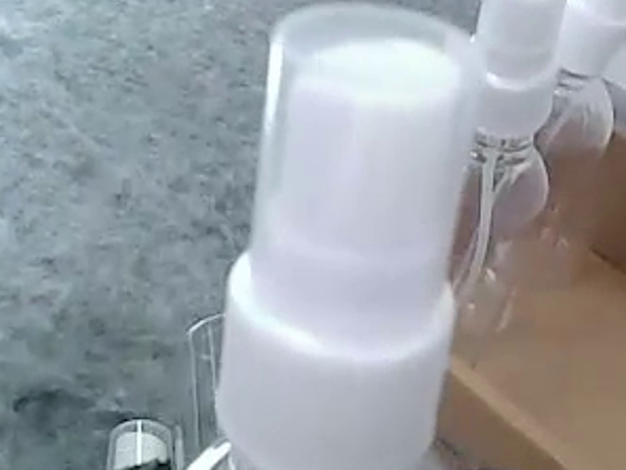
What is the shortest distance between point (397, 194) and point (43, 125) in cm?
32.0

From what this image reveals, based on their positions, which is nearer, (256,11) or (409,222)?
(409,222)

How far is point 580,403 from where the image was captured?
1.093 ft

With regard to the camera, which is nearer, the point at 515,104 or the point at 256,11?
the point at 515,104

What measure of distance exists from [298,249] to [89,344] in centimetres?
22.9

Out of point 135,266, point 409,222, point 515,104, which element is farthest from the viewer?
point 135,266

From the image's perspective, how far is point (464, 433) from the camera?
262 mm

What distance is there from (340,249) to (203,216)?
28.1cm

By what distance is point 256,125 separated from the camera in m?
0.42

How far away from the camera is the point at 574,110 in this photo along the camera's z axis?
28.5 cm

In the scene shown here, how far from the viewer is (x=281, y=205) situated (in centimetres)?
8.7

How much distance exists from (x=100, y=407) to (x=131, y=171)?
0.12 metres

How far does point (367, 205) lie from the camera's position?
8.3cm

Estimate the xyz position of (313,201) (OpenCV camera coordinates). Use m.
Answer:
(0.000, -0.003, 0.084)

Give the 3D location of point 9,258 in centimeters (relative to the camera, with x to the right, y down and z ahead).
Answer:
(-10.2, 0.8, 32.3)

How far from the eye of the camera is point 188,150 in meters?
0.39

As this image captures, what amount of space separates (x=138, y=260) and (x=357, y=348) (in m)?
0.25

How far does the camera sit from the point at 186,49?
44.7 cm

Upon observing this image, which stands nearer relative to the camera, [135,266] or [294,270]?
[294,270]

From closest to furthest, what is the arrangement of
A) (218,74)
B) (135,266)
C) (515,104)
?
(515,104)
(135,266)
(218,74)

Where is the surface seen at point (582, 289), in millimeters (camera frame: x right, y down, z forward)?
(108, 22, 378)

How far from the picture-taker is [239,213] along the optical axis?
0.37m

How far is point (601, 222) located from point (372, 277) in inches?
12.71
